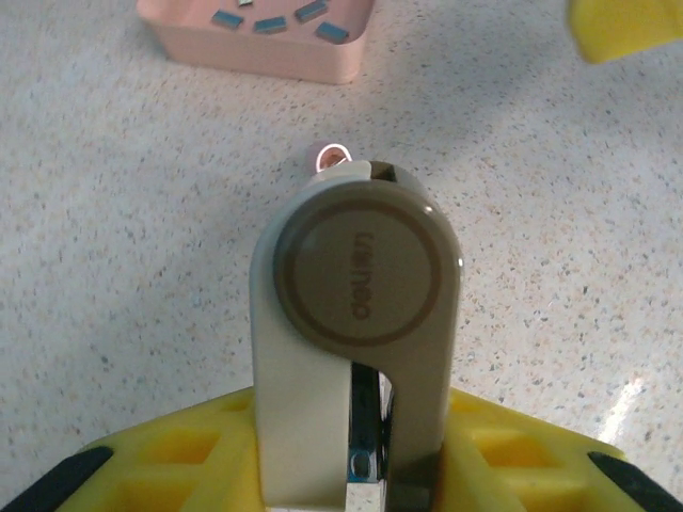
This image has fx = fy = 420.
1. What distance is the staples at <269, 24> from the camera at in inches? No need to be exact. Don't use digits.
fourteen inches
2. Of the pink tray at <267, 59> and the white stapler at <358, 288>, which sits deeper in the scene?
the pink tray
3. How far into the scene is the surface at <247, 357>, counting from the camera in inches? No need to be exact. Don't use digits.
ten inches
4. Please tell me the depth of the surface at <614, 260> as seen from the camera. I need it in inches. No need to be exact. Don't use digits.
ten inches
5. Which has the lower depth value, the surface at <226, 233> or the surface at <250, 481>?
the surface at <250, 481>
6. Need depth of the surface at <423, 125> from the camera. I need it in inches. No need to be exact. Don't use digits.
twelve inches
